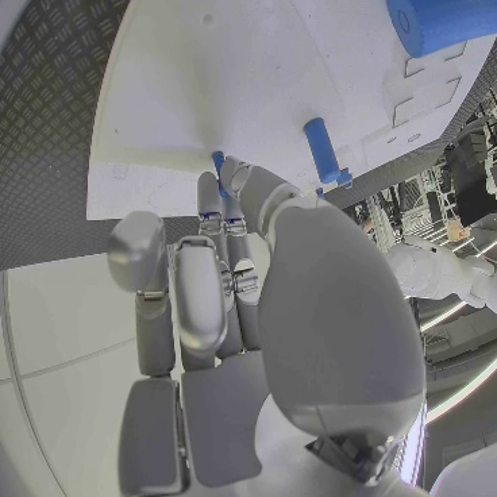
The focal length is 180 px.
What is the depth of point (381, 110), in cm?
13.8
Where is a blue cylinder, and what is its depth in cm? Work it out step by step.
Location: (318, 137)
Edge pixels: (312, 121), (332, 181)
Size in the image = √((332 − 312)² + (181 − 121)²) = 63 px
Physical size ≈ 4.1 cm
Distance from the camera = focal length × physical size ÷ size in the image = 180 × 4.1 ÷ 63 = 11.7 cm
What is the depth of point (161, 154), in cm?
10.6
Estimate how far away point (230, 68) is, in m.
0.072
